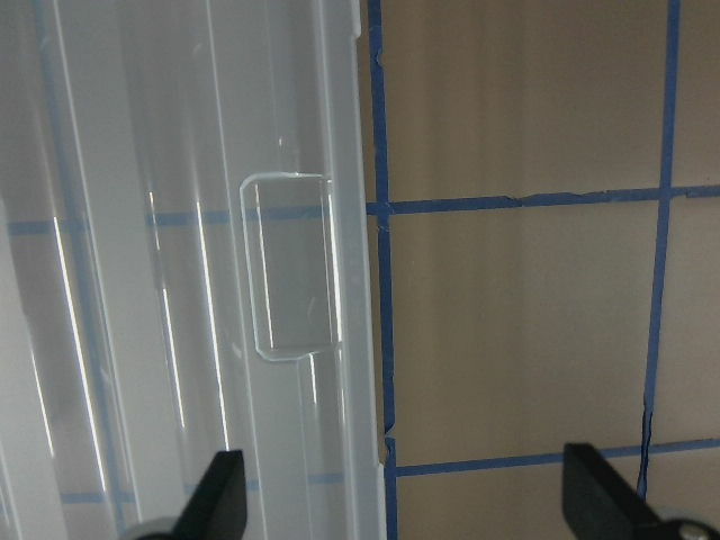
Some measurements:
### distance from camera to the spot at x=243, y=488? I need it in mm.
145

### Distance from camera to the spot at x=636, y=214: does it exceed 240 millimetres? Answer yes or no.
Yes.

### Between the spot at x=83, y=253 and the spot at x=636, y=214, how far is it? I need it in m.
0.455

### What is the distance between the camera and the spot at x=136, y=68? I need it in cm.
39.0

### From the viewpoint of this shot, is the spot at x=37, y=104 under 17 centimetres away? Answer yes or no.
No.

